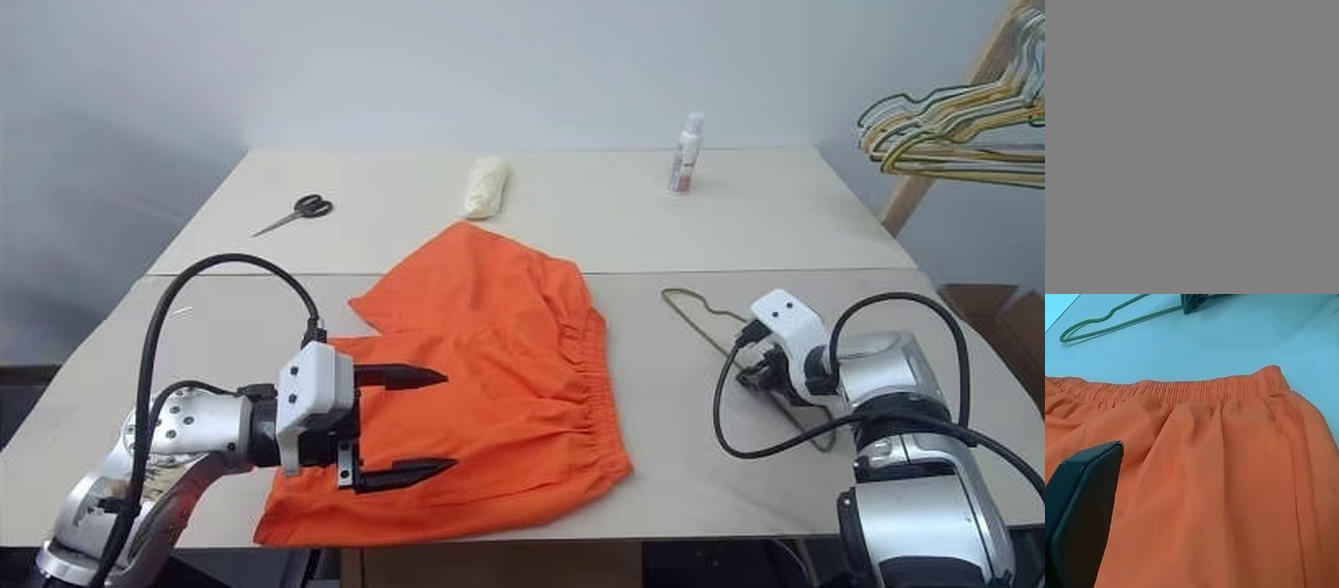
Prompt: At what distance from the camera does the spot at pixel (1087, 570) appear?
A) 75 millimetres
B) 147 millimetres
C) 38 millimetres
Response: A) 75 millimetres

Prompt: Is the spot at pixel (1137, 468) further back in the scene than the spot at pixel (1173, 338)?
A) No
B) Yes
Response: A) No

Prompt: Estimate the distance between the camera and the spot at pixel (1126, 504).
A) 477 millimetres
B) 244 millimetres
Response: B) 244 millimetres

Prompt: Okay, the spot at pixel (1133, 375) versus the spot at pixel (1240, 576): which one's closer to the camera?
A) the spot at pixel (1133, 375)
B) the spot at pixel (1240, 576)
Response: B) the spot at pixel (1240, 576)

Prompt: what is distance of the spot at pixel (1058, 564) to the camera
A) 63 millimetres
B) 102 millimetres
C) 165 millimetres
Response: A) 63 millimetres

